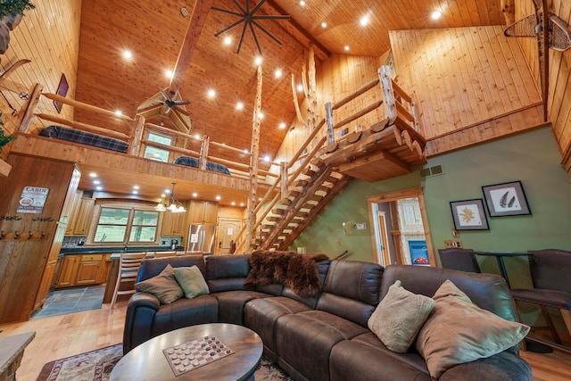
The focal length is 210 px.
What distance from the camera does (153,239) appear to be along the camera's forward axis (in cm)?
691

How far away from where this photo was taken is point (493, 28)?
3289 mm

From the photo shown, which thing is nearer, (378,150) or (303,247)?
(378,150)

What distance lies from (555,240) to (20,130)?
7.76m

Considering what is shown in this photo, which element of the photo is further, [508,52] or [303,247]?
[303,247]

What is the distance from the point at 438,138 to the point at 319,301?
10.9 feet

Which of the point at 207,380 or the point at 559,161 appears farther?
the point at 559,161

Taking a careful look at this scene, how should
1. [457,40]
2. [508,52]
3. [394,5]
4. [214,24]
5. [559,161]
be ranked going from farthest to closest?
[214,24] > [394,5] > [457,40] > [508,52] > [559,161]

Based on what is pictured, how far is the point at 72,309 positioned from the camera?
371 cm

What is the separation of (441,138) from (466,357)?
349cm

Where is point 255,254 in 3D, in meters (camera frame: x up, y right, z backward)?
(-1.11, -0.51, -3.61)

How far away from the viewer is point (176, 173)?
4.86 metres

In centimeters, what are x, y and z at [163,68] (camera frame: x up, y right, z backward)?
(380, -378, -652)

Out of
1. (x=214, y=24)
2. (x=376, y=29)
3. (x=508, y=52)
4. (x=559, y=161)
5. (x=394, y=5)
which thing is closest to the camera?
(x=559, y=161)

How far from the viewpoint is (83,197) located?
5.99 meters

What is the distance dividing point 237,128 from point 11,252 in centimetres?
668

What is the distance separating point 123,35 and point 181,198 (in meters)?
4.84

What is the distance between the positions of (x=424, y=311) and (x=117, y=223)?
798cm

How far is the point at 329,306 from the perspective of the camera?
2.36 m

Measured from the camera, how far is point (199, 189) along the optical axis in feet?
19.6

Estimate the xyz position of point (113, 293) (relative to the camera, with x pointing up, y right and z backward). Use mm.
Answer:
(-1970, -3298, -4027)

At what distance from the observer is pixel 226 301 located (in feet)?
8.96

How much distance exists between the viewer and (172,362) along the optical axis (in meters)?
1.33
